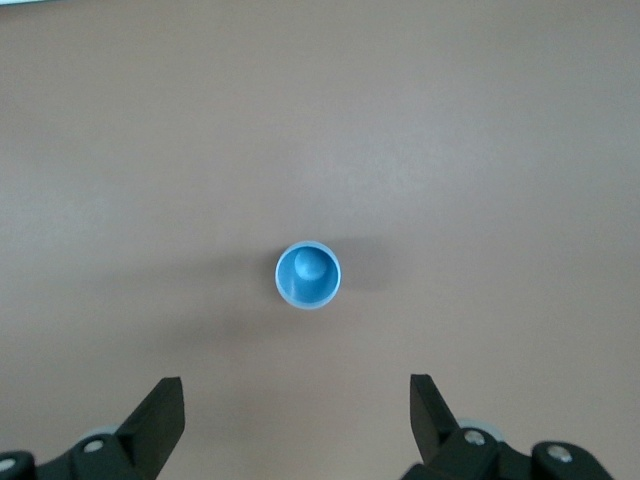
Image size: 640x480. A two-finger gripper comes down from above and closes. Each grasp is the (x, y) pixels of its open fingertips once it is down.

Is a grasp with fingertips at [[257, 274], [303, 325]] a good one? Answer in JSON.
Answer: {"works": false, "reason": "slips"}

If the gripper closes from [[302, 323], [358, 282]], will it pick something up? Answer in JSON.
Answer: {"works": false, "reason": "slips"}

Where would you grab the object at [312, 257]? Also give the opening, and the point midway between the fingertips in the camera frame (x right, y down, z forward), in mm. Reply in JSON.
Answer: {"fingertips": [[270, 279], [336, 298]], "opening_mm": 88, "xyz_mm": [-25, 61, 497]}

